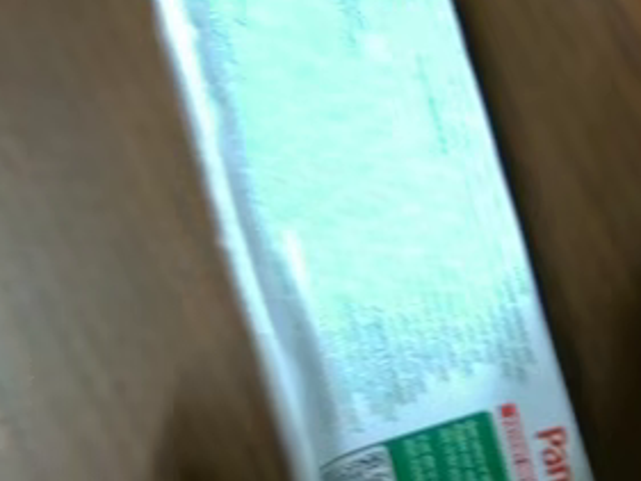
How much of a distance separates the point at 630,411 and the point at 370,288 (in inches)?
2.76

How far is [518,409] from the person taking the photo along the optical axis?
0.12 meters

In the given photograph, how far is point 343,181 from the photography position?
0.12 metres

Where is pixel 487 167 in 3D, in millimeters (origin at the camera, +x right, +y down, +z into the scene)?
(29, -12, 128)

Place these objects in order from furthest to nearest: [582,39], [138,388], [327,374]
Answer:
[582,39], [138,388], [327,374]

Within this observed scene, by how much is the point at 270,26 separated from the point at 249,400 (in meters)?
0.07

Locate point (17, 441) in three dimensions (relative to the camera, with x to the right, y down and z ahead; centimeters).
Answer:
(-5.7, 3.8, 13.7)

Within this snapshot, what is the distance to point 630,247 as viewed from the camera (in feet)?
0.52

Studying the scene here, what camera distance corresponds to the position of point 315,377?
0.12 metres

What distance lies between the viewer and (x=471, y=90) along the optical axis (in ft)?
0.42

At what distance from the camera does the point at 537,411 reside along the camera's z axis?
12.4 centimetres

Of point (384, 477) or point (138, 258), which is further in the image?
point (138, 258)

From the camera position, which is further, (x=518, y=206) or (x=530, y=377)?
(x=518, y=206)

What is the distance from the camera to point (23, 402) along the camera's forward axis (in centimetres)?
13.8

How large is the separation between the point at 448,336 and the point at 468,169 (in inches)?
1.13

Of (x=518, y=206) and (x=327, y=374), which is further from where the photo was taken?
(x=518, y=206)

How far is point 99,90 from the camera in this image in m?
0.15

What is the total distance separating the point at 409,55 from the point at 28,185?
0.251 ft

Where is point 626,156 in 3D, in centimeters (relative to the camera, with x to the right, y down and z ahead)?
(6.6, -1.8, 16.1)

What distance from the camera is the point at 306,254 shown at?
0.12 m

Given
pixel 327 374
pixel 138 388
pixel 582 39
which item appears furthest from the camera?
pixel 582 39

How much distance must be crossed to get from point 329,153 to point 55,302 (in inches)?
2.41
